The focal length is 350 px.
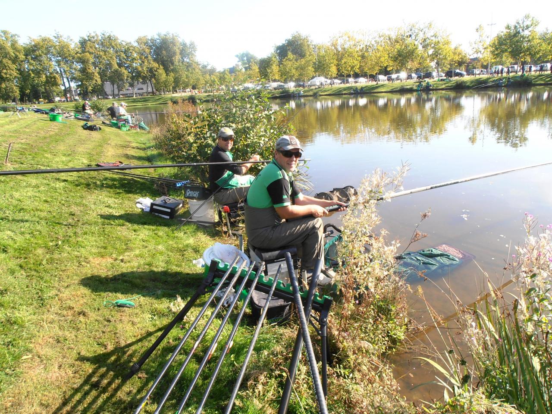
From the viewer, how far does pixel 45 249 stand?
14.0ft

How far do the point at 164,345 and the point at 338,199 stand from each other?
2606 millimetres

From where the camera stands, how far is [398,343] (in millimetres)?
3504

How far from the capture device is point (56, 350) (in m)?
2.76

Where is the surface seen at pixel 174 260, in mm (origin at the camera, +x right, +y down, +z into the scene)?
(-1337, 698, 4637)

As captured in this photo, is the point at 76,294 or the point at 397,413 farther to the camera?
the point at 76,294

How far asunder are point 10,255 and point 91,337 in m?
1.78

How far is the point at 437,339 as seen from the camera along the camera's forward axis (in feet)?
12.0

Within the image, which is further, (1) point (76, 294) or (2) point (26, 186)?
(2) point (26, 186)

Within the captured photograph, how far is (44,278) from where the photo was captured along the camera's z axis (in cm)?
365

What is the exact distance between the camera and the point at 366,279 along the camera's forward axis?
8.89 feet

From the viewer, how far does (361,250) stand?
9.30 ft

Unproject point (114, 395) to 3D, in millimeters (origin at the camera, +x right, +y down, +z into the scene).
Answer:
(-1122, 1311, 2463)

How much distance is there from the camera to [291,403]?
254cm

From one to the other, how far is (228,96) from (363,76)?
247 ft

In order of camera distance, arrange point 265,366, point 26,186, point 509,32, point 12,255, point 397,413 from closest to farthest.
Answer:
1. point 397,413
2. point 265,366
3. point 12,255
4. point 26,186
5. point 509,32

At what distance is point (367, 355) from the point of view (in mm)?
2998

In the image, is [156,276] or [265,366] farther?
[156,276]

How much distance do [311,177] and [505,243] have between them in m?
5.11

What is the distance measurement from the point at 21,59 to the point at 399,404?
64038mm

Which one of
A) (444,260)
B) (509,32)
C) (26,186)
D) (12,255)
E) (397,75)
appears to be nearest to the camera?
(12,255)

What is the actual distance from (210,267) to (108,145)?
11652 mm

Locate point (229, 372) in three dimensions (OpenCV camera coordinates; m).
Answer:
(-0.37, 1.29, 2.77)
